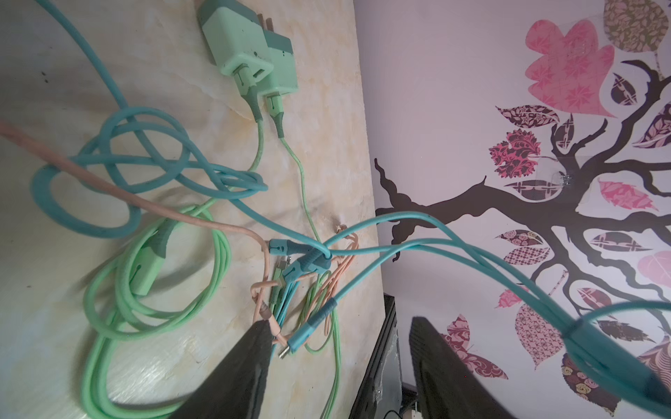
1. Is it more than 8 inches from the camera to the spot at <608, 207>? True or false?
True.
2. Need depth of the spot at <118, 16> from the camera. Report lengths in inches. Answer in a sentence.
It's 5.1 inches away.
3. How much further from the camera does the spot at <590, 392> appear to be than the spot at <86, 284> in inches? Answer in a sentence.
It's 14.7 inches deeper.
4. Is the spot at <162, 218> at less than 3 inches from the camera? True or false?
False.
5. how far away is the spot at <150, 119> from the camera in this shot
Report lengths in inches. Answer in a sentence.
I'd estimate 5.5 inches.
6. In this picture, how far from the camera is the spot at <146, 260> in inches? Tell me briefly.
5.1 inches from the camera.
